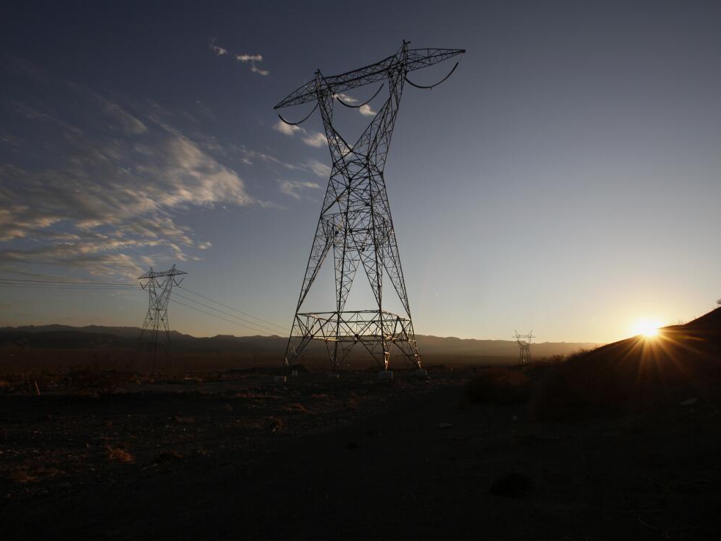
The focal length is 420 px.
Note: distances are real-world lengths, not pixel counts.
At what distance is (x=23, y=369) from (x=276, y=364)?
33.1 meters

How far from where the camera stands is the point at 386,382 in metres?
27.7

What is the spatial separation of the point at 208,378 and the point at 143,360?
50.6 m

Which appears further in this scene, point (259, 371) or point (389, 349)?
point (259, 371)

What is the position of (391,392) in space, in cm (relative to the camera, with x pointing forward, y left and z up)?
(2438, -176, -702)

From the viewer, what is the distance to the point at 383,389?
83.5ft

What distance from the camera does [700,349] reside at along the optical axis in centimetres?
1099

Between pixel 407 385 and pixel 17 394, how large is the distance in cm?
2160

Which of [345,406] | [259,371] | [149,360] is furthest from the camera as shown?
[149,360]

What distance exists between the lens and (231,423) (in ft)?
49.7

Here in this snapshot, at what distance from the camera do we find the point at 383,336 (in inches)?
1154

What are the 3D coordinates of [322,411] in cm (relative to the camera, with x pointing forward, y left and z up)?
(1771, 162, -592)

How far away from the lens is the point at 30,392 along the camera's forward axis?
2238 centimetres

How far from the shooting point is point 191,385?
29317 mm

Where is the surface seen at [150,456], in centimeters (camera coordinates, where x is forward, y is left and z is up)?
(1047, 527, -466)

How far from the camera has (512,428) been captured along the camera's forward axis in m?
11.5

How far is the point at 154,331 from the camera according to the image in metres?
55.0

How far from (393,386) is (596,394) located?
652 inches

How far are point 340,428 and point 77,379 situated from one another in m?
15.3

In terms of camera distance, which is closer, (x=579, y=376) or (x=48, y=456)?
(x=48, y=456)

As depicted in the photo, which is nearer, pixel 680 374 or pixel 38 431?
pixel 680 374

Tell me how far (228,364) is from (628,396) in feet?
230

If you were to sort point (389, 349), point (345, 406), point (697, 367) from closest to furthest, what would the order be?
point (697, 367) < point (345, 406) < point (389, 349)
